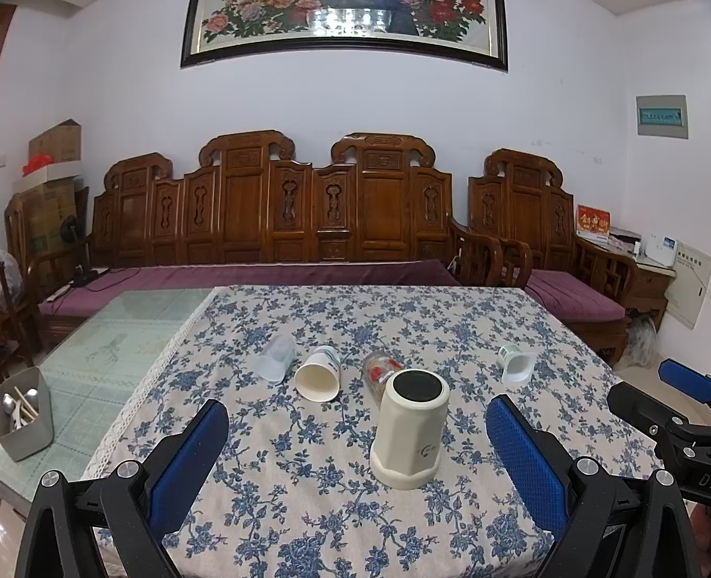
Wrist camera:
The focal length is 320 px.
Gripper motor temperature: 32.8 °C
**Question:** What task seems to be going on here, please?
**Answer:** Picking up or sorting cups

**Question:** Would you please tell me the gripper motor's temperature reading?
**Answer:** 32.8 °C

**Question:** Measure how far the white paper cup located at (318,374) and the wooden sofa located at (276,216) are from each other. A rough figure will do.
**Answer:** ~121 centimeters

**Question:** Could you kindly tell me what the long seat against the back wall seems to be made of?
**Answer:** Carved brown wood

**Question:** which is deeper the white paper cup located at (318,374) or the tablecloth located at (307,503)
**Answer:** The white paper cup

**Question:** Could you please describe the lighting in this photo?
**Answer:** The room is lit fairly brightly and evenly.

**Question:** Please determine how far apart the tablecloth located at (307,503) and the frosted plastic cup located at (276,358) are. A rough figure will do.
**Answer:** ~26 centimeters

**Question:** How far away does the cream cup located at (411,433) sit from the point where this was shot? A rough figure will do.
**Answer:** ~30 centimeters

